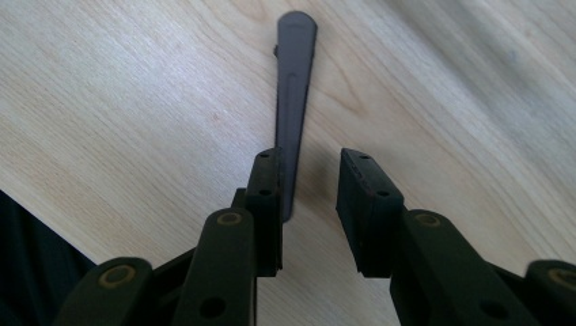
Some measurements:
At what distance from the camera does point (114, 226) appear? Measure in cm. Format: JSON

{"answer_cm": 13.3}

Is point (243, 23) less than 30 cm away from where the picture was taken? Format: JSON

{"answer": true}

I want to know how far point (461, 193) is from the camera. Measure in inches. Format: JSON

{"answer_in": 4.5}

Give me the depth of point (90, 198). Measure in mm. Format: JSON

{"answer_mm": 131}

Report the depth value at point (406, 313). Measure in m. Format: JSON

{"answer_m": 0.066}

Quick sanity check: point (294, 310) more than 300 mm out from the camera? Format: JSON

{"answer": false}

